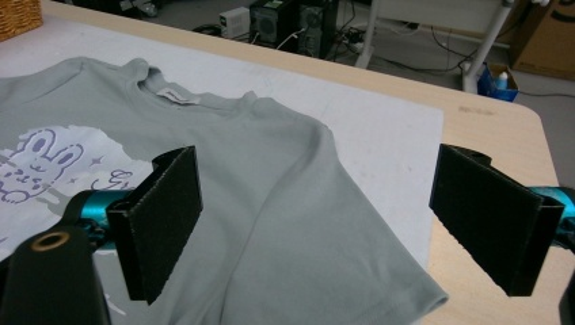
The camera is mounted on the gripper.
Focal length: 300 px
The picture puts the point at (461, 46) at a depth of 199.2 cm.
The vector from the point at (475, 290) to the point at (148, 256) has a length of 22.4 cm.
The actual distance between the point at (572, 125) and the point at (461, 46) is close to 87.0 cm.
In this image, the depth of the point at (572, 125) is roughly 139.8 cm.
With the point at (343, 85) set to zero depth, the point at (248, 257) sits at -16.2 cm.
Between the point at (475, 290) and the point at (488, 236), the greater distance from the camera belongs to the point at (475, 290).
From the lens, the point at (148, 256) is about 6.9 cm away.
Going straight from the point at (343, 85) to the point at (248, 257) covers 25.3 cm.
